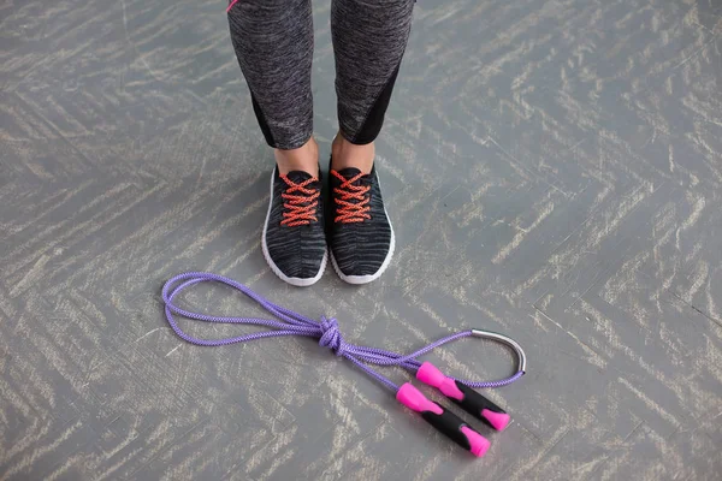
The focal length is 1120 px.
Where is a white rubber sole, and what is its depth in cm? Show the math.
Pixel: (273, 263)
Edge pixels: (271, 173), (305, 286)
Apparent size = sqrt((305 - 271)^2 + (286 - 173)^2) = 118 px
Physical size: about 17.9 cm
Depth = focal length * physical size / apparent size = 1120 * 17.9 / 118 = 169.9 cm
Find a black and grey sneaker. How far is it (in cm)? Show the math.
Pixel: (295, 229)
Edge pixels: (293, 172), (297, 285)
Apparent size = sqrt((297 - 293)^2 + (285 - 172)^2) = 113 px
Physical size: about 17.3 cm
Depth = focal length * physical size / apparent size = 1120 * 17.3 / 113 = 171.5 cm
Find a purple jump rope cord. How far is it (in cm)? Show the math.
Pixel: (300, 330)
Edge pixels: (163, 294), (520, 376)
Apparent size = sqrt((520 - 163)^2 + (376 - 294)^2) = 366 px
Physical size: about 53.6 cm
Depth = focal length * physical size / apparent size = 1120 * 53.6 / 366 = 164.0 cm
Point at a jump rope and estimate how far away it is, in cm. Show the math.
Pixel: (365, 358)
Edge pixels: (163, 290), (509, 416)
Apparent size = sqrt((509 - 163)^2 + (416 - 290)^2) = 368 px
Physical size: about 52.4 cm
Depth = focal length * physical size / apparent size = 1120 * 52.4 / 368 = 159.5 cm
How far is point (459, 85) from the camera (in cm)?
199.0
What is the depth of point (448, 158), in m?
1.883
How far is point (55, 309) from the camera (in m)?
1.677
